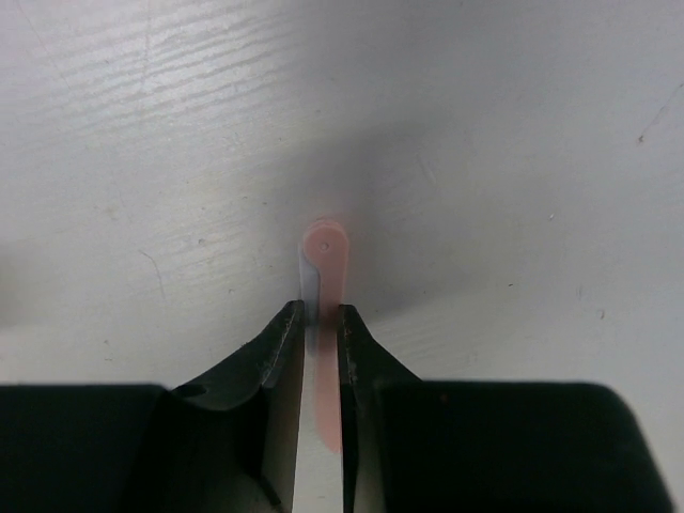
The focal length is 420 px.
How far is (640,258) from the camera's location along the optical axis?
154mm

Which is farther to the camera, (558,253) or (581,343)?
(581,343)

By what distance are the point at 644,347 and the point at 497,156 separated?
11.4 cm

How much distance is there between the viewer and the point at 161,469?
1.50 inches

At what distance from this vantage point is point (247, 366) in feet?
0.29

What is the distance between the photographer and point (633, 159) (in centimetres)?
13.7

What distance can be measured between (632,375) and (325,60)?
183 mm

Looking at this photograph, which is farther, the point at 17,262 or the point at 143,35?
the point at 17,262

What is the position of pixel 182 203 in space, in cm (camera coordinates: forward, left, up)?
(13.4, 5.0, 1.9)

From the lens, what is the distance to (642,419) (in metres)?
0.20

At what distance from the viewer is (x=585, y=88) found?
12.5 centimetres

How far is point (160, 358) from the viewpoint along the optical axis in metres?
0.16

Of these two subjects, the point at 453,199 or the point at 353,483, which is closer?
the point at 353,483

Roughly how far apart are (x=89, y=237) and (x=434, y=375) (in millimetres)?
140

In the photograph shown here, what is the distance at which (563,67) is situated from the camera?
122mm

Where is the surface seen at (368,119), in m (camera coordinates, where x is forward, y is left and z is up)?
(0.126, -0.009, 0.043)
